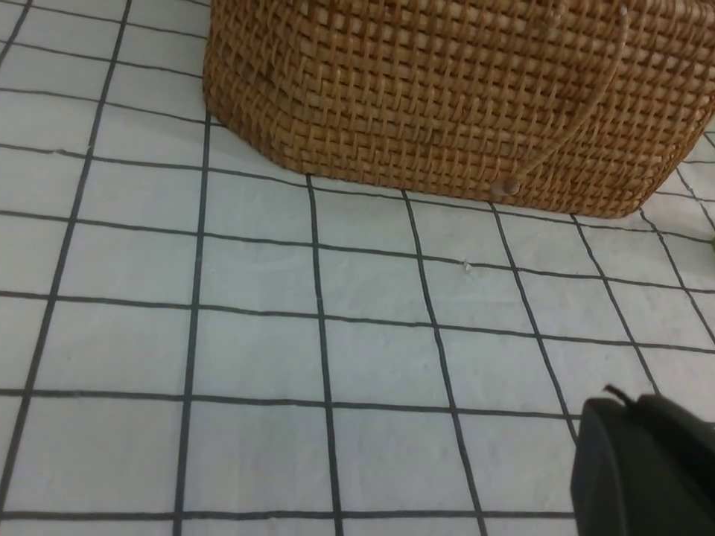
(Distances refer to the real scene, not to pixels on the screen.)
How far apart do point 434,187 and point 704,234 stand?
0.572 feet

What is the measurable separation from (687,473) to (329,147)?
0.762 ft

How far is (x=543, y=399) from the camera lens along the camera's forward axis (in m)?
0.263

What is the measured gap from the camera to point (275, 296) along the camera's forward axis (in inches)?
10.32

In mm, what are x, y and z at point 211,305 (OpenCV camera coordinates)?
(-54, 14, 251)

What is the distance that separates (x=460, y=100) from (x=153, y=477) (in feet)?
0.626

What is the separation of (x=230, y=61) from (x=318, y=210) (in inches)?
3.07

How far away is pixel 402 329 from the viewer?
0.269 m

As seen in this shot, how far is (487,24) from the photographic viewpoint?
0.266 m

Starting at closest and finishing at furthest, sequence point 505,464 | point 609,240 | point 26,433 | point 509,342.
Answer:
1. point 26,433
2. point 505,464
3. point 509,342
4. point 609,240

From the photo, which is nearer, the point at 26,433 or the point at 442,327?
the point at 26,433

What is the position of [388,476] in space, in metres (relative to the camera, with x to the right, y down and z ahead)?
(0.010, 0.068, 0.220)

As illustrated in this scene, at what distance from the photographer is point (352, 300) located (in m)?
0.272

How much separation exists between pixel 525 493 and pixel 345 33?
0.183 metres

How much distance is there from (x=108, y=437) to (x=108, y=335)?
0.039 m

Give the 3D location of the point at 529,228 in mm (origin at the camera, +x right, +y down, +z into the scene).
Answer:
(88, -20, 342)

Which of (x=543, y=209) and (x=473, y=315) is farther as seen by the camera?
(x=543, y=209)

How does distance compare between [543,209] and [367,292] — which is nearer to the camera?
[367,292]

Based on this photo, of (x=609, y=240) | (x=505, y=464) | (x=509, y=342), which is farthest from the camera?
(x=609, y=240)

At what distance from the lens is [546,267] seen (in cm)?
32.3

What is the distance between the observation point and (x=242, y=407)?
22.3 cm

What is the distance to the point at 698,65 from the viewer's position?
28.8cm

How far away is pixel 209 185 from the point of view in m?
0.298
